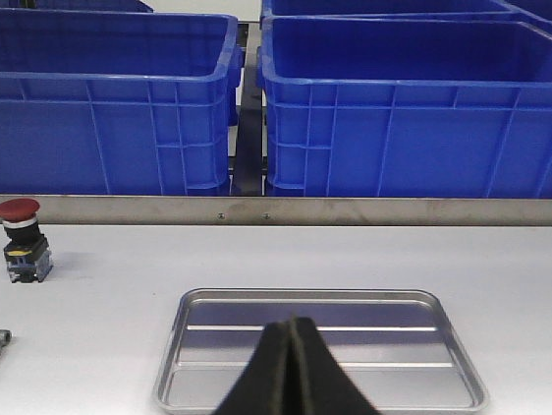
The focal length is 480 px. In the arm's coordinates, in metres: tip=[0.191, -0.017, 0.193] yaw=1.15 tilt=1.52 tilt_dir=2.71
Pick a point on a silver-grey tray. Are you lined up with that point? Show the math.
Silver-grey tray: at (320, 308)
Spot straight below the gripper: below the picture
Offset right in the picture ≈ 0.037 m
Offset up in the picture ≈ 0.284 m
Picture right, in the arm's axes = (cos(yaw), sin(yaw)) = (cos(1.15), sin(1.15)) = (0.408, 0.913)
Picture up, in the arm's axes = (-sin(yaw), cos(yaw)) = (-0.913, 0.408)
Move = offset right × picture right + offset up × picture up = 0.037 × (0.408, 0.913) + 0.284 × (-0.913, 0.408) = (-0.244, 0.150) m
Goal = tip + move = (0.191, -0.017) + (-0.244, 0.150) = (-0.053, 0.133) m
Length of the move = √((-0.244)² + 0.150²) = 0.286 m
Lined up (within 0.02 m)? 0.286 ≥ 0.02, so no
